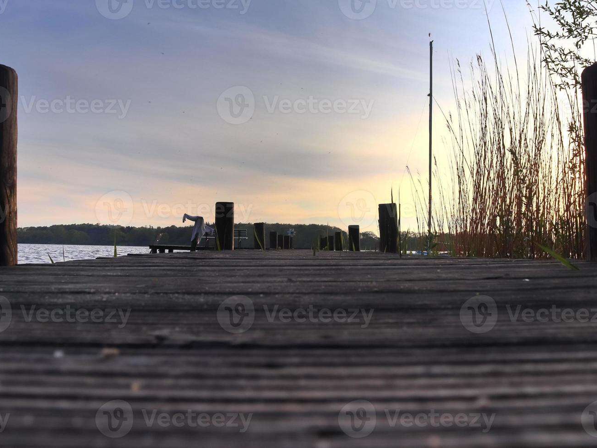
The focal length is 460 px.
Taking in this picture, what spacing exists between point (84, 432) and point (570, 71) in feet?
10.6

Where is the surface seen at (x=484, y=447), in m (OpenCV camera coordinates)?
(0.18, 0.21, 0.44)

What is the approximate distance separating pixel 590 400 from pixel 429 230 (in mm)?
3319

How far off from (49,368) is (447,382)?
0.52m

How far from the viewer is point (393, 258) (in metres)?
2.78

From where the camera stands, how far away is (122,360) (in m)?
0.65

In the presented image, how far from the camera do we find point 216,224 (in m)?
5.60

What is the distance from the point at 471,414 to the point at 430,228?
3.61 metres

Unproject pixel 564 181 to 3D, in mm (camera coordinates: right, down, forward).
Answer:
(1581, -254, 2729)

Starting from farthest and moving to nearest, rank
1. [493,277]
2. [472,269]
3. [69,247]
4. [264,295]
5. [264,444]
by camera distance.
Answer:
[69,247] > [472,269] > [493,277] > [264,295] > [264,444]

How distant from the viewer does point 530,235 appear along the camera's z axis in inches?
112

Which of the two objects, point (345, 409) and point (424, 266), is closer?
point (345, 409)

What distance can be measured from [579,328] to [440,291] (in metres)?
0.42

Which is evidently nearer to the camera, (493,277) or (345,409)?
(345,409)

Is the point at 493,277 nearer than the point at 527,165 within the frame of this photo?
Yes

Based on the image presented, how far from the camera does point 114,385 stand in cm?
56

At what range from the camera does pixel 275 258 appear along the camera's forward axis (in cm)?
302

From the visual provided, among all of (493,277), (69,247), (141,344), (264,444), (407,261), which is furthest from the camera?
(69,247)

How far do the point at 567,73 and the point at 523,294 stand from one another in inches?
91.0

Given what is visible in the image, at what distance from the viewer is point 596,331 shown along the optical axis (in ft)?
2.57

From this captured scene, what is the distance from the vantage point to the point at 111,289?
1306 mm

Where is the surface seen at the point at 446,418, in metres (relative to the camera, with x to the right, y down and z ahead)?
(0.16, 0.20, 0.48)

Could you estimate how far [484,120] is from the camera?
3356 mm
